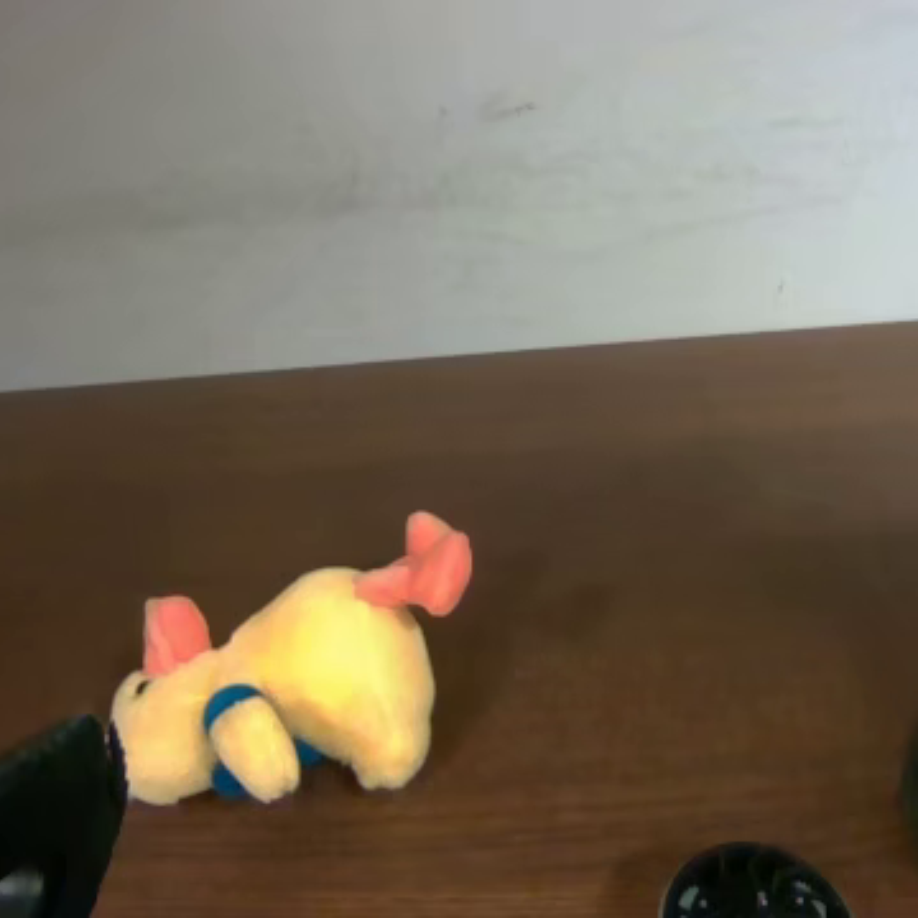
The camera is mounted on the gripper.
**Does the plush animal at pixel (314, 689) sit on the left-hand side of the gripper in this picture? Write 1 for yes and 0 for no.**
1

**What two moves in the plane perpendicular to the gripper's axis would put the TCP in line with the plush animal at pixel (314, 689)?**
left 0.069 m; down 0.122 m

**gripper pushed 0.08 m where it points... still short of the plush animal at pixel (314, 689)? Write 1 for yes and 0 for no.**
1

